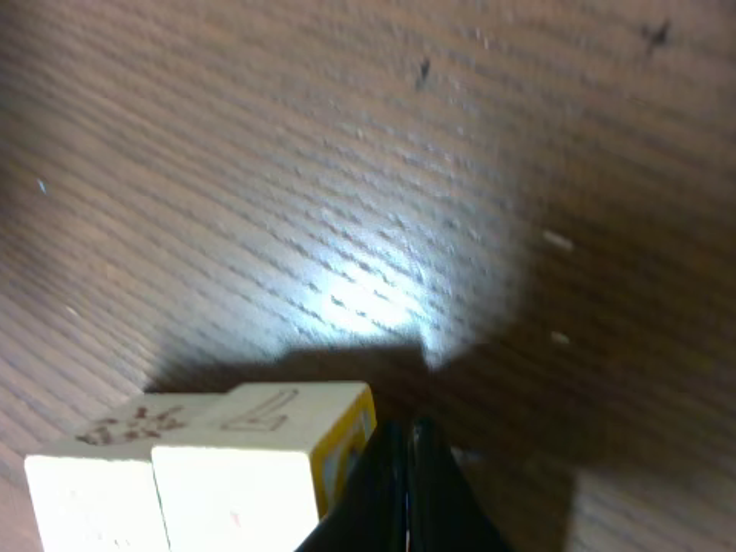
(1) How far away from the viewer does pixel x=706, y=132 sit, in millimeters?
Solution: 75 mm
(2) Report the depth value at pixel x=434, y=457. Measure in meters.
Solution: 0.074 m
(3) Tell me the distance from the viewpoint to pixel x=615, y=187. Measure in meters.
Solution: 0.081 m
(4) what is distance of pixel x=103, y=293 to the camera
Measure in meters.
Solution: 0.122 m
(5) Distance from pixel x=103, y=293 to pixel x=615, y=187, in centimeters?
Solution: 11.4 cm
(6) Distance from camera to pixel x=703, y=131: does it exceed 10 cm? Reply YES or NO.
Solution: NO
